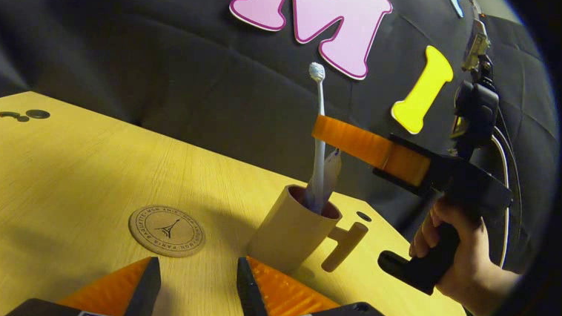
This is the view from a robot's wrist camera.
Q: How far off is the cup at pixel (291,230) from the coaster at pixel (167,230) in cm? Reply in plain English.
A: The estimated distance from the cup at pixel (291,230) to the coaster at pixel (167,230) is 14.1 cm.
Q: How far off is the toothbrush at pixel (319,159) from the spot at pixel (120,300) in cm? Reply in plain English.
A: The estimated distance from the toothbrush at pixel (319,159) to the spot at pixel (120,300) is 21.9 cm.
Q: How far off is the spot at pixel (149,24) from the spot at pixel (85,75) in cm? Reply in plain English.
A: The estimated distance from the spot at pixel (149,24) to the spot at pixel (85,75) is 20.6 cm.
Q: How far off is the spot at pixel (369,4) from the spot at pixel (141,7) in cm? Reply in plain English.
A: The estimated distance from the spot at pixel (369,4) to the spot at pixel (141,7) is 51.8 cm.
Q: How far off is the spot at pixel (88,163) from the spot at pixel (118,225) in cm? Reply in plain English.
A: The estimated distance from the spot at pixel (88,163) to the spot at pixel (118,225) is 14.4 cm.
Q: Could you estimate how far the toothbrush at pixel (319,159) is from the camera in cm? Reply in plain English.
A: The toothbrush at pixel (319,159) is at a depth of 24.8 cm.
